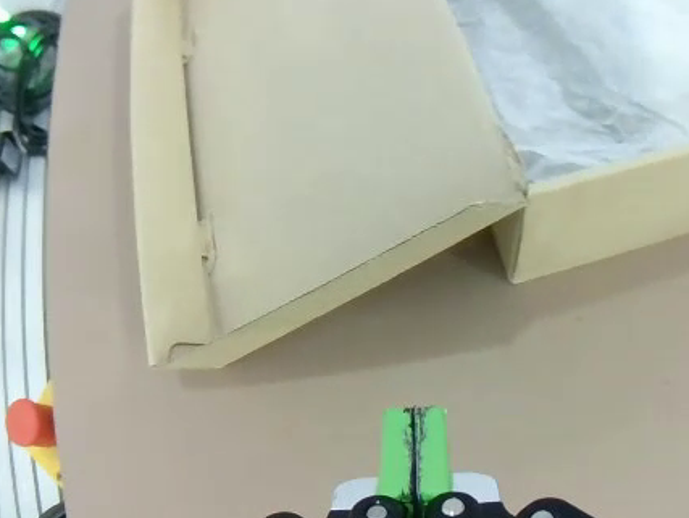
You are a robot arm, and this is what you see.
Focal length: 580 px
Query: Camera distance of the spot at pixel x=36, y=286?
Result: 0.546 meters.
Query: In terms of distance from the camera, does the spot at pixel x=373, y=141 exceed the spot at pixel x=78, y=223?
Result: Nope.
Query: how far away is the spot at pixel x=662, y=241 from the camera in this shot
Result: 0.306 meters.
